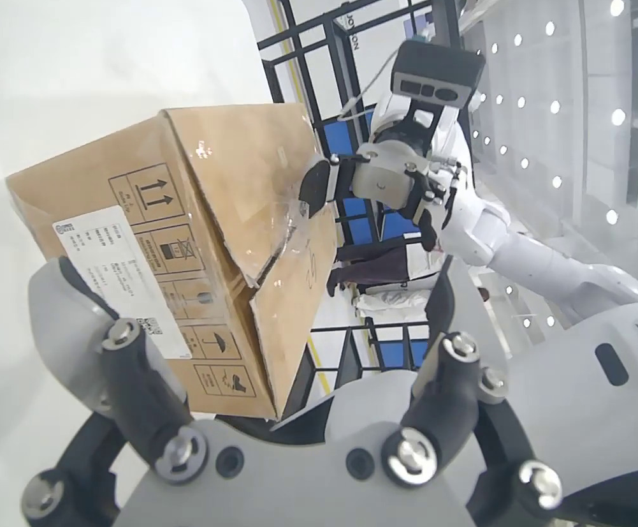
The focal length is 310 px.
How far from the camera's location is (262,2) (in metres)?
2.288

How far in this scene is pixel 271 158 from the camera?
0.274 m

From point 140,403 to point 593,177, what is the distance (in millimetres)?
5975

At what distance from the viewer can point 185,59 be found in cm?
42.3

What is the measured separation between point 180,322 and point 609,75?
6038 millimetres

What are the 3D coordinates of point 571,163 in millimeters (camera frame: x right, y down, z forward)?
(3744, -1471, 4513)

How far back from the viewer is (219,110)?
20.1 cm

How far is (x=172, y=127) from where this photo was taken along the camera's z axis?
0.160 m

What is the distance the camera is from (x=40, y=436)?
209mm

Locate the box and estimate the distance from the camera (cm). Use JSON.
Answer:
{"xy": [174, 237], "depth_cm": 18.9}

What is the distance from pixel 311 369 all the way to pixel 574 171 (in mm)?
4955

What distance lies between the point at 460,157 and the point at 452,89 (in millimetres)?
186

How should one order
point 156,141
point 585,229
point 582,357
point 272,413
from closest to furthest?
1. point 156,141
2. point 272,413
3. point 582,357
4. point 585,229

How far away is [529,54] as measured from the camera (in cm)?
468.7

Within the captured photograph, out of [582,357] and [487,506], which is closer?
[487,506]

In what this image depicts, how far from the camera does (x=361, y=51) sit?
2.642 metres

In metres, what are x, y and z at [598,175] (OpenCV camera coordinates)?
(3.969, -1.245, 4.309)
